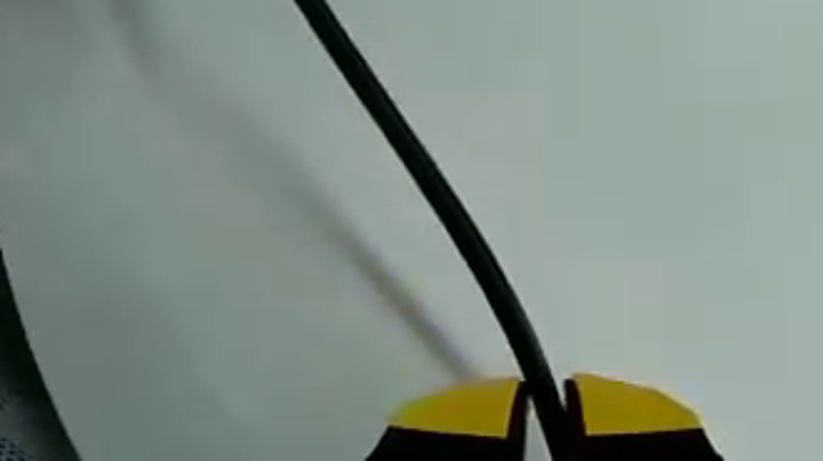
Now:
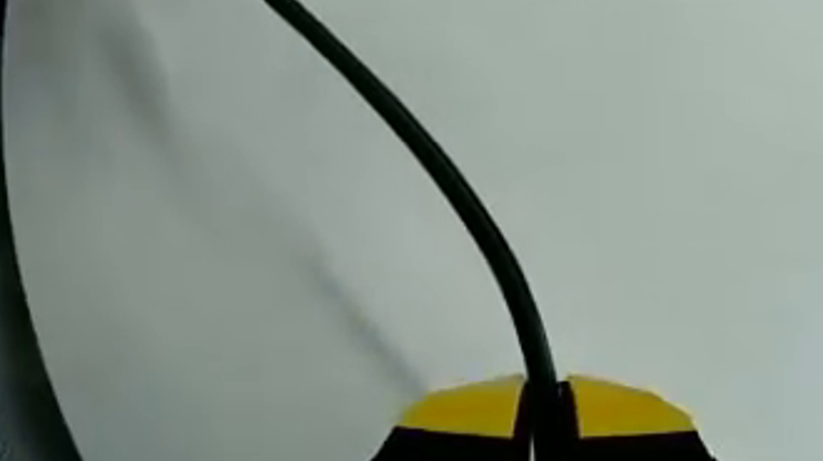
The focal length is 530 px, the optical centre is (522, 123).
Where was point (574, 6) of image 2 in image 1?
out of view
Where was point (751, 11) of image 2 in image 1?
out of view
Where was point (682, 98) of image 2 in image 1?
out of view
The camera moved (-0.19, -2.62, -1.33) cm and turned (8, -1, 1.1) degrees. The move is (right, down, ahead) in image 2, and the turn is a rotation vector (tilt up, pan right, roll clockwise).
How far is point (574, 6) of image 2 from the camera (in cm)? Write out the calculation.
In image 1: out of view, so can't triangulate
Depth by eye ≈ 32.1 cm
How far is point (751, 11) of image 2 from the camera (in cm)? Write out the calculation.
In image 1: out of view, so can't triangulate
Depth by eye ≈ 35.5 cm
